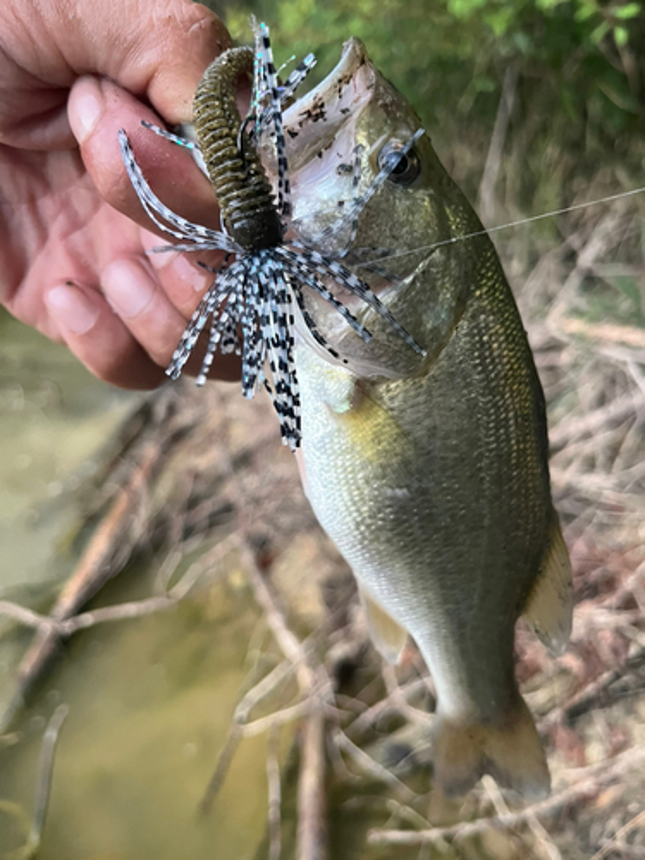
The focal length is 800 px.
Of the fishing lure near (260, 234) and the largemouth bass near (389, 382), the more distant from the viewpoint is the largemouth bass.
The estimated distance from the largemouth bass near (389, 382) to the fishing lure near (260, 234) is 66 millimeters.
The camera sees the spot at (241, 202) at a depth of 167 millimeters.
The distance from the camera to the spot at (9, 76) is 246 millimeters.
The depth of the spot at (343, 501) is 244 millimeters.
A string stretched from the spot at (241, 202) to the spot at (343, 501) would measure 106 millimeters.
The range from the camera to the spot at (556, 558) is 259 millimeters.
